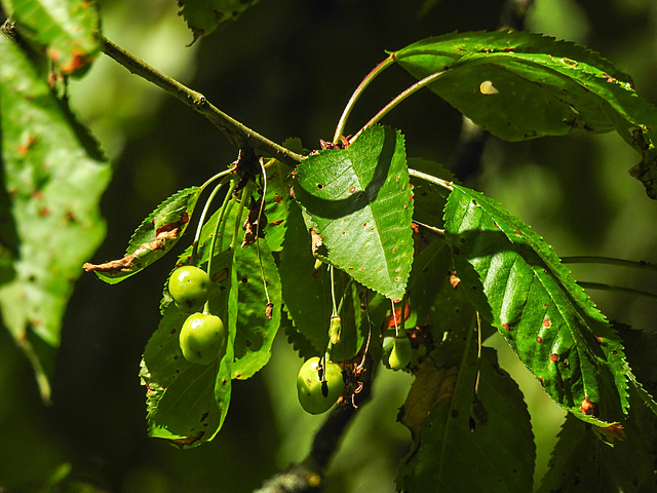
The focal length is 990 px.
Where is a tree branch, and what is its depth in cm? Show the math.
Position in the image: (201, 107)
Opposite edges: (101, 41), (296, 164)
Apparent size = sqrt((296 - 101)^2 + (164 - 41)^2) = 231 px
Real size ≈ 5.2 cm
Depth = focal length * real size / apparent size = 990 * 5.2 / 231 = 22.3 cm
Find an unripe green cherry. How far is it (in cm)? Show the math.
Position in the image: (319, 385)
Opposite edges: (313, 413), (324, 362)
Apparent size = sqrt((324 - 313)^2 + (413 - 362)^2) = 52 px
Real size ≈ 1.3 cm
Depth = focal length * real size / apparent size = 990 * 1.3 / 52 = 24.8 cm
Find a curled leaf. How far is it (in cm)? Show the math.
Position in the image: (151, 237)
Opposite edges: (104, 280), (200, 191)
Apparent size = sqrt((200 - 104)^2 + (280 - 191)^2) = 131 px
Real size ≈ 3.2 cm
Depth = focal length * real size / apparent size = 990 * 3.2 / 131 = 24.2 cm
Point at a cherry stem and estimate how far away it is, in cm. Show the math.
Position in the image: (258, 235)
Opposite edges: (260, 161), (270, 317)
Apparent size = sqrt((270 - 260)^2 + (317 - 161)^2) = 156 px
Real size ≈ 3.8 cm
Depth = focal length * real size / apparent size = 990 * 3.8 / 156 = 24.1 cm
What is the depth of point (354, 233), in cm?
21.2
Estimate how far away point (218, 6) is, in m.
0.241
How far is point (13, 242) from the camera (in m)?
0.156
